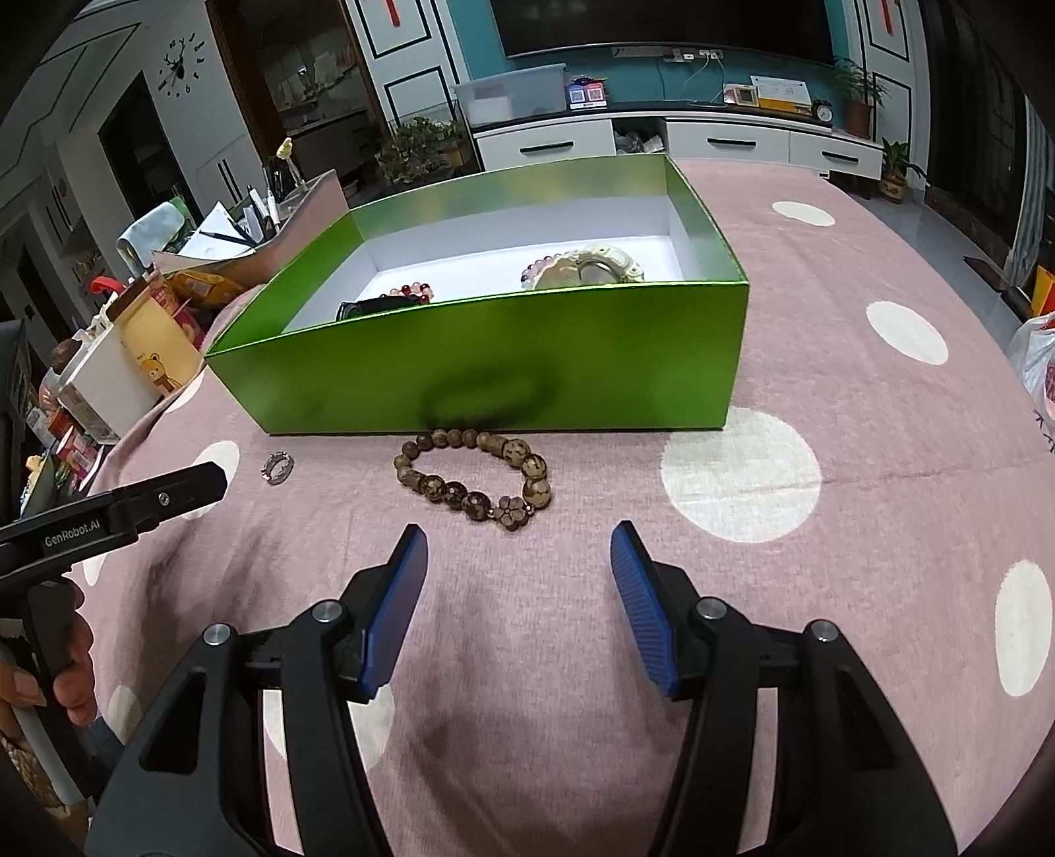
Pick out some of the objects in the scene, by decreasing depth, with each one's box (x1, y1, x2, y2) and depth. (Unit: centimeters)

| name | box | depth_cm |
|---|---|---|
| green potted plant | [376, 116, 452, 185] | 156.0 |
| clear plastic bin | [454, 63, 567, 127] | 129.0 |
| white TV cabinet | [473, 107, 882, 179] | 125.4 |
| silver ring | [260, 451, 295, 486] | 21.3 |
| brown beaded bracelet | [394, 428, 551, 531] | 15.5 |
| green box | [206, 155, 748, 434] | 14.0 |

